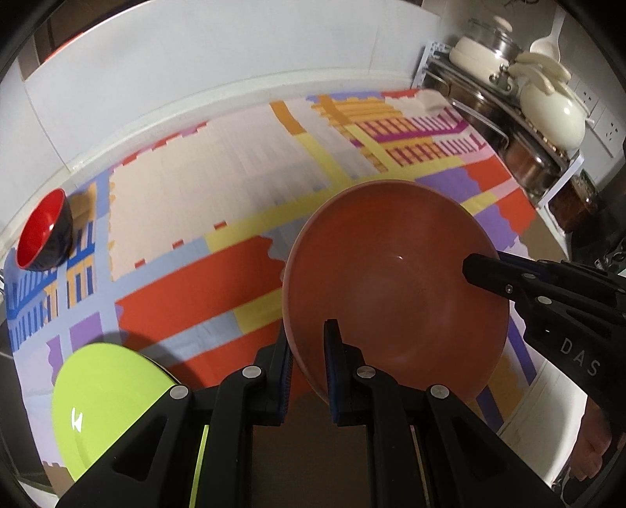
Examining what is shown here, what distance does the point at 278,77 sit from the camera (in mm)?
307

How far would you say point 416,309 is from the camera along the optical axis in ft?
0.482

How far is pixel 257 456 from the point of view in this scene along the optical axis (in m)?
0.146

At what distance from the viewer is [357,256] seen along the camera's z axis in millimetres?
144

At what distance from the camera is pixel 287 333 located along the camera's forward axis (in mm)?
94

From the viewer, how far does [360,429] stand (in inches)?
6.38

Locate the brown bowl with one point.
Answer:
(395, 289)

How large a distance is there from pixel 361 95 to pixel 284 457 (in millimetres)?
554

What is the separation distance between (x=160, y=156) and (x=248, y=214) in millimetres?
182

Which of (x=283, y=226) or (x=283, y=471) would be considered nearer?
(x=283, y=471)

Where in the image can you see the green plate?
[109, 394]

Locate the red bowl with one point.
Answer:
[43, 230]

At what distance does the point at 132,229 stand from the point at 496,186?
559mm

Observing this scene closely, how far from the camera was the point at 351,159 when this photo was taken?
295 millimetres

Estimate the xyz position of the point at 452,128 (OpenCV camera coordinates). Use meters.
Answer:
(0.305, -0.295, 0.387)

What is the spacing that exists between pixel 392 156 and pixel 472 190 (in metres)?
0.140

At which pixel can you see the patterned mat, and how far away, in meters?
(187, 195), 0.249 meters

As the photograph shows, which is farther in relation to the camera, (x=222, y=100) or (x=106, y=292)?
(x=222, y=100)

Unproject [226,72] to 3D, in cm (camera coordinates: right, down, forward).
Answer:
(-12.7, -29.3, 26.0)

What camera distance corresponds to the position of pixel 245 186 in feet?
0.852

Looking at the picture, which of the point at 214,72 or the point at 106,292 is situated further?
the point at 214,72
